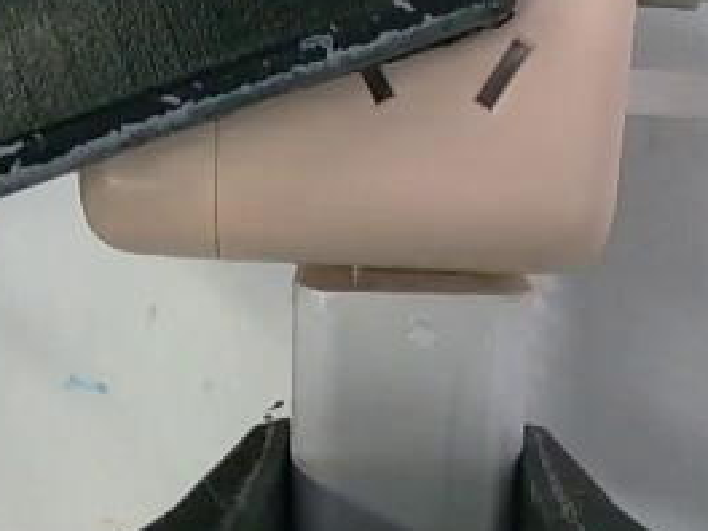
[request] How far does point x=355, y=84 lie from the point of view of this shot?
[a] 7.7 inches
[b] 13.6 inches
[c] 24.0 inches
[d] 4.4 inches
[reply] d
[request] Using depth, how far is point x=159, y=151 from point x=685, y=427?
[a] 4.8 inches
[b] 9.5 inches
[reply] a
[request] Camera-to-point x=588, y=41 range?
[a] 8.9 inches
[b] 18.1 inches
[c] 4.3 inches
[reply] c
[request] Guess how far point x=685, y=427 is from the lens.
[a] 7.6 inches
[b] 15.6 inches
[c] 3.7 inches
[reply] a
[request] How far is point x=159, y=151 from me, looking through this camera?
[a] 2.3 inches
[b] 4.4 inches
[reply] b
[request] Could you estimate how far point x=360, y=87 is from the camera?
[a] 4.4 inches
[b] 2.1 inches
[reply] a
